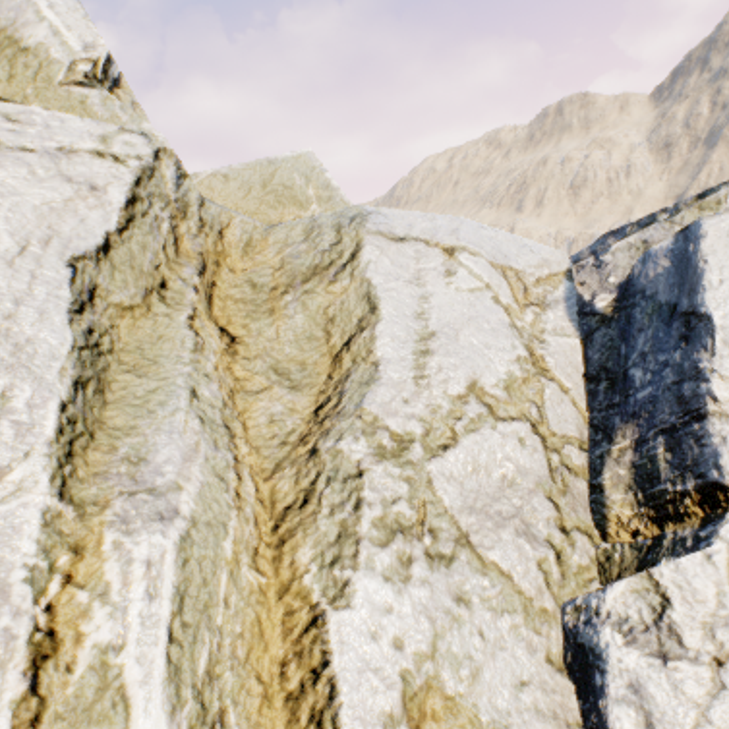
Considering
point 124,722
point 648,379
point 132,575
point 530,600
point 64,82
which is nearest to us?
point 124,722

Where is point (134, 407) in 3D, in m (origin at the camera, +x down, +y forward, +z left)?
(0.31, 4.89, 1.65)

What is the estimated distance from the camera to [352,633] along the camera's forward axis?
4.17 meters

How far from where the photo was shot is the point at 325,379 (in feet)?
20.4

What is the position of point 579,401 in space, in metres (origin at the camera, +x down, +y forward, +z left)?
(0.41, 6.74, -2.46)

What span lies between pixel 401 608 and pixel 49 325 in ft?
10.3

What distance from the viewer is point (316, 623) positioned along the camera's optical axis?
4.29m

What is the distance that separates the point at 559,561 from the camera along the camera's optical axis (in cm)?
532

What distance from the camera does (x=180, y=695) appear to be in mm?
3545

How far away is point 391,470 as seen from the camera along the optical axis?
517 cm

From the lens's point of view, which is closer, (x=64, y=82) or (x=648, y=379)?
(x=648, y=379)

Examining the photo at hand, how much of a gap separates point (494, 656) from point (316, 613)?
1.34 meters

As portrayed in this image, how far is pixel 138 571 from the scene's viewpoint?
371cm

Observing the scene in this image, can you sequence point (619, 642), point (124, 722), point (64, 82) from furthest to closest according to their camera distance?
point (64, 82), point (619, 642), point (124, 722)

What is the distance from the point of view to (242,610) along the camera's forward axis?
4278mm

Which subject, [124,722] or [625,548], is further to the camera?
[625,548]

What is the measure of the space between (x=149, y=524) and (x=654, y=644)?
3.49 m

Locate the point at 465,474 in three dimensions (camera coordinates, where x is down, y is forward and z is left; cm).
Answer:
(98, 550, -93)

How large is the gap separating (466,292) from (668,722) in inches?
181

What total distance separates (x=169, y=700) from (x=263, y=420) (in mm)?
2623

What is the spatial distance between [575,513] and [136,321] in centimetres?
438

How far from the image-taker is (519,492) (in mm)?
5653

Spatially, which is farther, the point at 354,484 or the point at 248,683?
the point at 354,484
